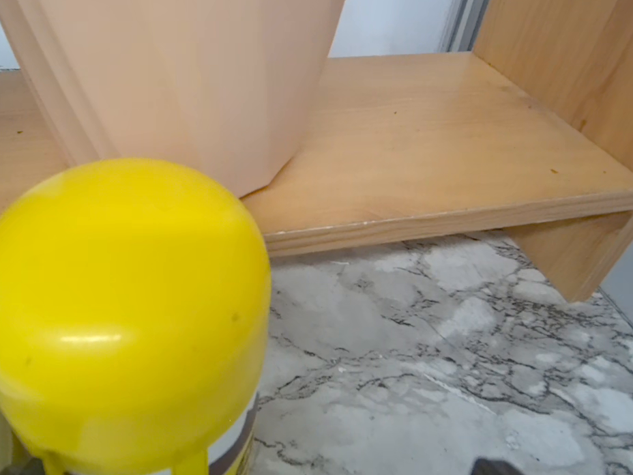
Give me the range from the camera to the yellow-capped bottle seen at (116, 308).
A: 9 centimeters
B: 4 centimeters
A
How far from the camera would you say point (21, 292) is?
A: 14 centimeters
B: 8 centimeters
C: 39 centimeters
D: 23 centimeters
B
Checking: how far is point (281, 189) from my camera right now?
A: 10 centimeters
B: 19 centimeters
B
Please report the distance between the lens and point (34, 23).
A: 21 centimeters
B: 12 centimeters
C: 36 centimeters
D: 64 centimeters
B
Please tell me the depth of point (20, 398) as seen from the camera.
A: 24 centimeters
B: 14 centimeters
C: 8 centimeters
C
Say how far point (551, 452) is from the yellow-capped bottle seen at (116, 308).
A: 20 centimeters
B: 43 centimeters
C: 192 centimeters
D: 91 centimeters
A
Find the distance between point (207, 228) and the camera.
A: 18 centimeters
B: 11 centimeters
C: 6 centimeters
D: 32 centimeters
B
